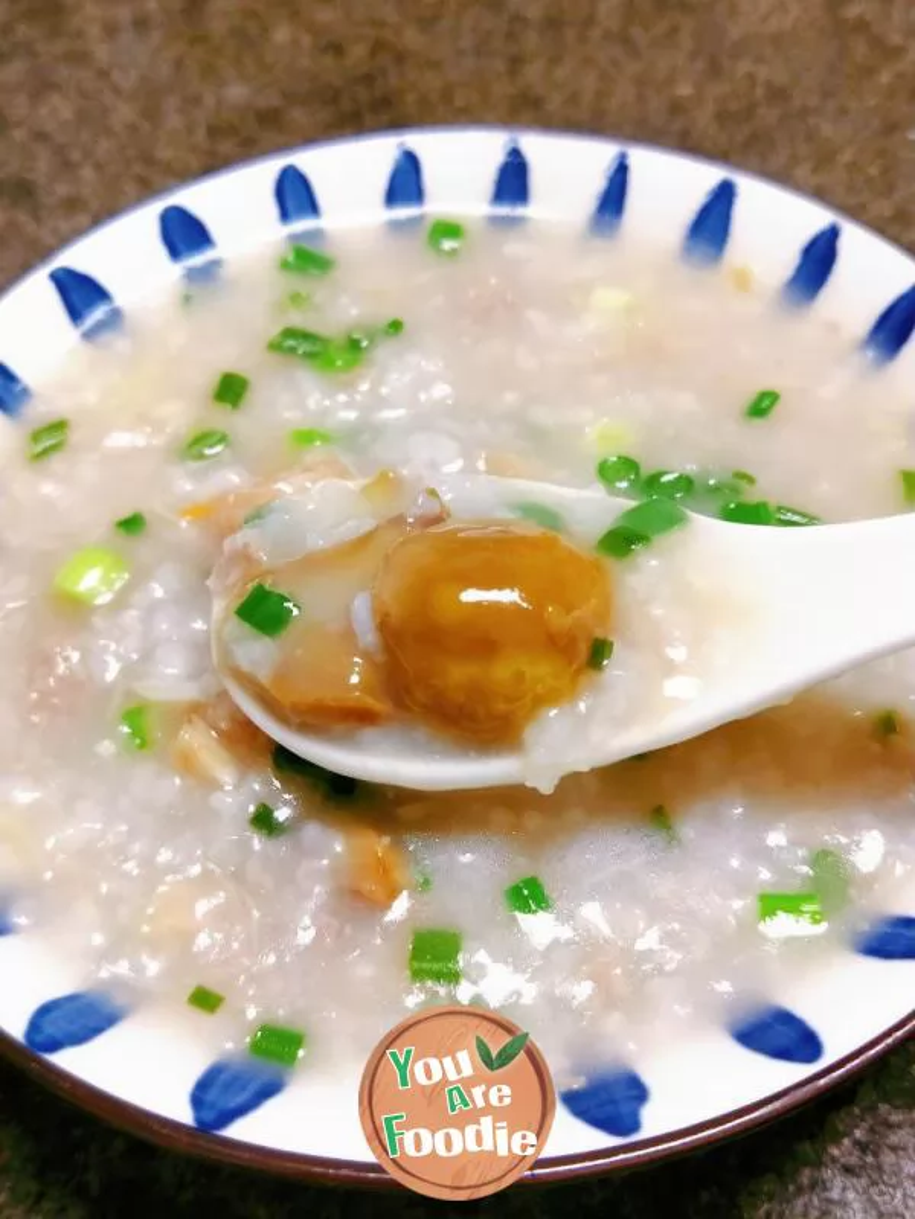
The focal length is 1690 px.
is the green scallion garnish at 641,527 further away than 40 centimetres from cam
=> no
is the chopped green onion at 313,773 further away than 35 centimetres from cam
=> no
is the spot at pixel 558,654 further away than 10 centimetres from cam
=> yes
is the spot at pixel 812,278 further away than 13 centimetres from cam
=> yes
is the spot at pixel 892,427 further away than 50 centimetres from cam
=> no
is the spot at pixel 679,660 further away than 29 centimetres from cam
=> no
